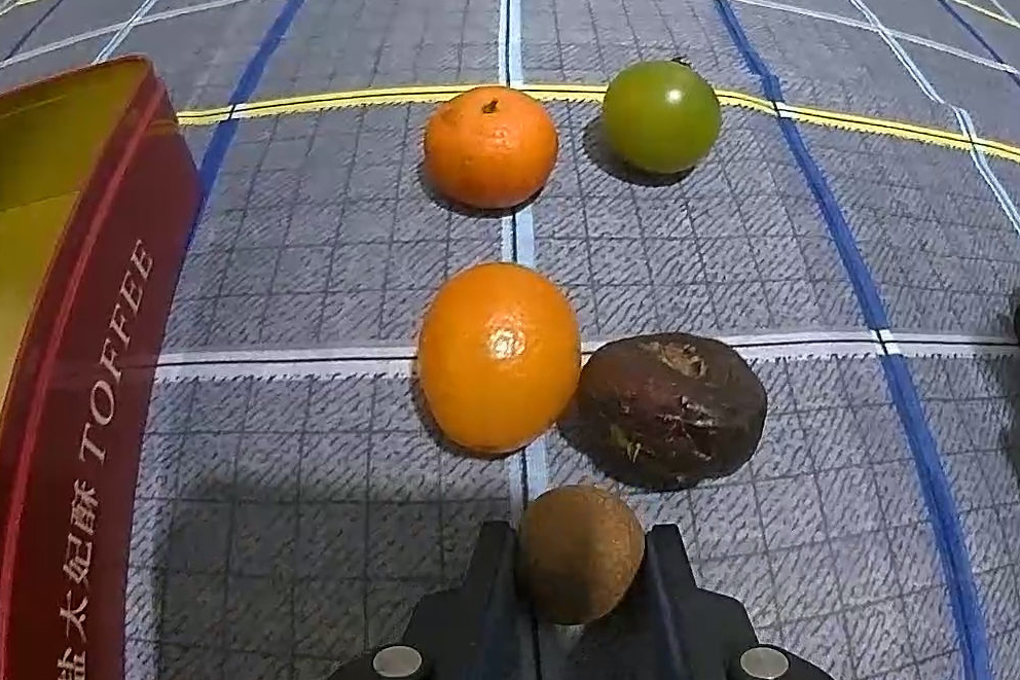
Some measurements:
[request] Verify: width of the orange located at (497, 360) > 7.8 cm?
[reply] No.
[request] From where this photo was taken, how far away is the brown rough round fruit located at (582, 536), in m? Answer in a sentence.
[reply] The depth of the brown rough round fruit located at (582, 536) is 0.110 m.
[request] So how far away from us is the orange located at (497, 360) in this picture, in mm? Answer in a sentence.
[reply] From the viewpoint of this photo, the orange located at (497, 360) is 117 mm away.
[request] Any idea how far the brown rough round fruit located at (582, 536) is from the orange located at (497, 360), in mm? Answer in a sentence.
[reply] Between the brown rough round fruit located at (582, 536) and the orange located at (497, 360), the distance is 36 mm.
